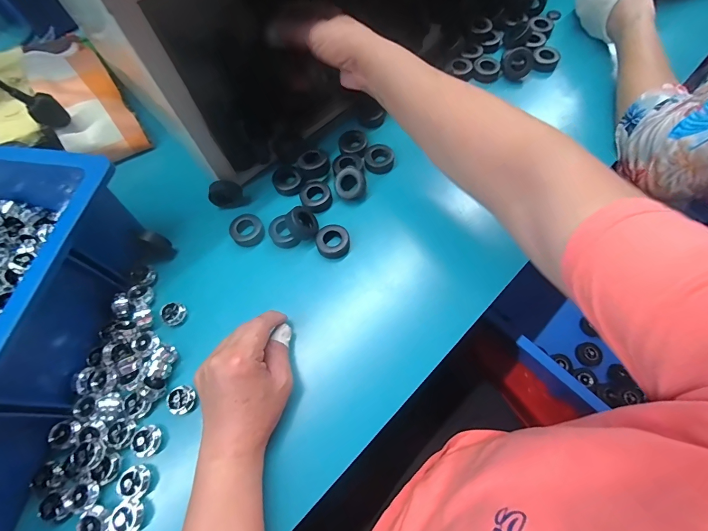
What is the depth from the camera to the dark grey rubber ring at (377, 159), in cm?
43.0
